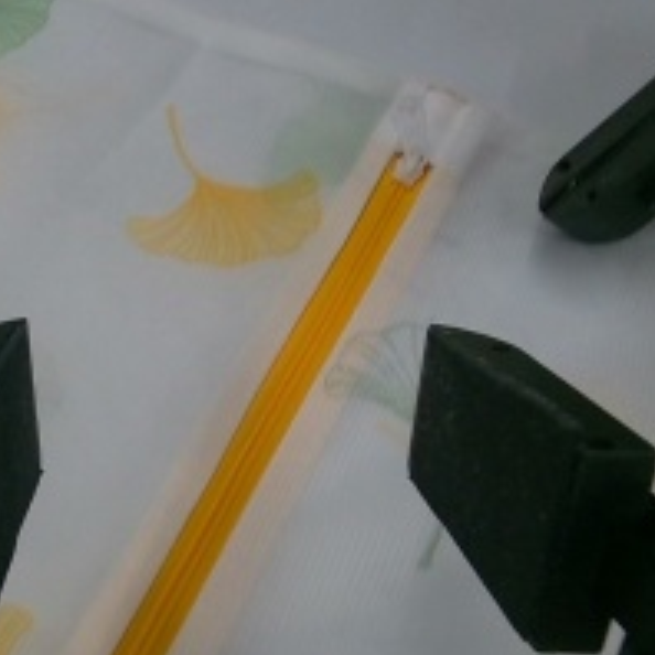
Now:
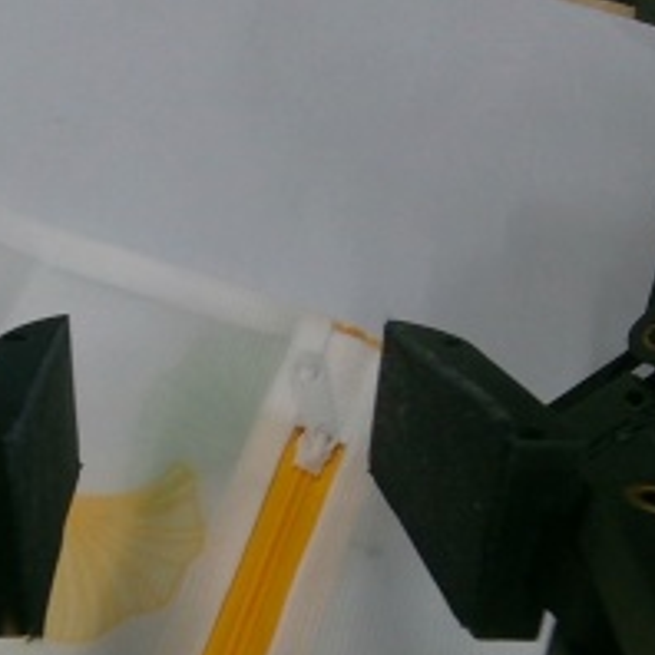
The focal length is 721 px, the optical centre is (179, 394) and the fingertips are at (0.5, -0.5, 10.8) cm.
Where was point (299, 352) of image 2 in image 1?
[403, 98]
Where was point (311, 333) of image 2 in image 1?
[413, 87]
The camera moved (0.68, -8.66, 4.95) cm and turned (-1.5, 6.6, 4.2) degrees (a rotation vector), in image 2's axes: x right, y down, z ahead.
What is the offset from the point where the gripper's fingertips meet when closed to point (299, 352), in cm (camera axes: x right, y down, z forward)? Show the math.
Match in image 1: (403, 98)
Lens distortion: small
Without the rotation = (403, 98) rotated by (1.5, -6.6, -4.2) degrees = (294, 72)
Shift in y = 72 - 352 = -280 px
Pixels from centre = 72 - 394 = -322 px
Depth = (focal length * move down - pixels from centre * move ahead) / shift = (721 * (-8.66) - (-322) * 4.95) / (-280) = (-6243.86 - (-1593.9)) / (-280) = -4649.96 / (-280) = 16.6 cm
Right of the camera = (x - centre x) * depth / focal length = (299 - 179) * 16.6 / 721 = 2.8 cm
Down from the camera = (y - centre y) * depth / focal length = (352 - 394) * 16.6 / 721 = -1.0 cm
Offset = (right, down, depth) - fingertips = (2.8, -1.0, 16.6) - (0.5, -0.5, 10.8) = (2.3, -0.5, 5.8) cm
Would the fingertips close on that exact spot? no
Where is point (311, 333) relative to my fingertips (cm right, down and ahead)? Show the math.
Match in image 1: (413, 87)
Lens distortion: small
Without the rotation = (413, 87) rotated by (1.5, -6.6, -4.2) degrees = (303, 60)
Shift in y = 60 - 333 = -273 px
Pixels from centre = 60 - 394 = -334 px
Depth = (focal length * move down - pixels from centre * move ahead) / shift = (721 * (-8.66) - (-334) * 4.95) / (-273) = (-6243.86 - (-1653.3)) / (-273) = -4590.56 / (-273) = 16.8 cm
Right of the camera = (x - centre x) * depth / focal length = (311 - 179) * 16.8 / 721 = 3.1 cm
Down from the camera = (y - centre y) * depth / focal length = (333 - 394) * 16.8 / 721 = -1.4 cm
Offset = (right, down, depth) - fingertips = (3.1, -1.4, 16.8) - (0.5, -0.5, 10.8) = (2.6, -0.9, 6.0) cm
Would the fingertips close on that exact spot? no
